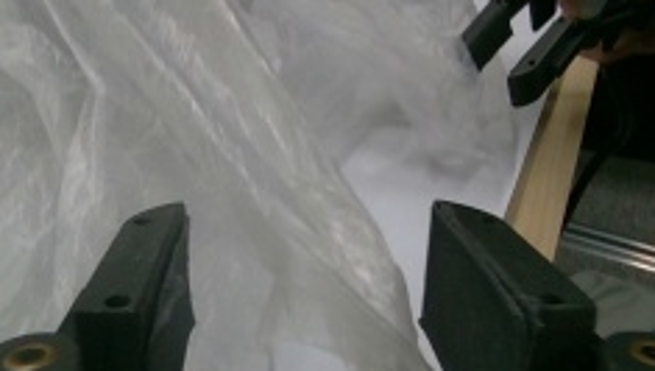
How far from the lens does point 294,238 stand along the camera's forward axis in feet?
0.389

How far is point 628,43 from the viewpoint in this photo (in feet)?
1.238

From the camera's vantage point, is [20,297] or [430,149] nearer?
[20,297]

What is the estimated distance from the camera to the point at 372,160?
33.6 cm

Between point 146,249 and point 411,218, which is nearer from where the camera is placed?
point 146,249

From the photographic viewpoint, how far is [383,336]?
0.106m

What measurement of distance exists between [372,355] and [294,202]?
0.110ft

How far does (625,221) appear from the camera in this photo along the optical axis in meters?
1.450

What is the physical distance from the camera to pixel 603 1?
0.960 feet

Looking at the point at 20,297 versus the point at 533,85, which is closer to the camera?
the point at 20,297

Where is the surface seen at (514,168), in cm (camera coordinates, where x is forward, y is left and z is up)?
(35.1, -10.2, 0.9)

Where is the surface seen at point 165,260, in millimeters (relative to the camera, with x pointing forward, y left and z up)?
(82, 23, -10)

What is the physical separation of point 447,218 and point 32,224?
10.9 cm

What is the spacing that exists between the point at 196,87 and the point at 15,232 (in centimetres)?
6.6

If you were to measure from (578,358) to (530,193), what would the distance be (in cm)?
28.4

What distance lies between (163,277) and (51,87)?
0.088 meters

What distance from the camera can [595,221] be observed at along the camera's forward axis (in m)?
1.437

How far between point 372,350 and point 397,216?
201 mm

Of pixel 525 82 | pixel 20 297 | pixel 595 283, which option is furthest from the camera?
pixel 595 283

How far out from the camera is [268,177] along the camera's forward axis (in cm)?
12.4

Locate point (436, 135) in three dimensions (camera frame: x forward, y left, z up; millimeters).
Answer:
(352, -59, 28)

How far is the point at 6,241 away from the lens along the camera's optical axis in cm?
14.9

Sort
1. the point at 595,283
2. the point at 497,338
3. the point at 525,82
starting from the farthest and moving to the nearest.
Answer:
the point at 595,283, the point at 525,82, the point at 497,338
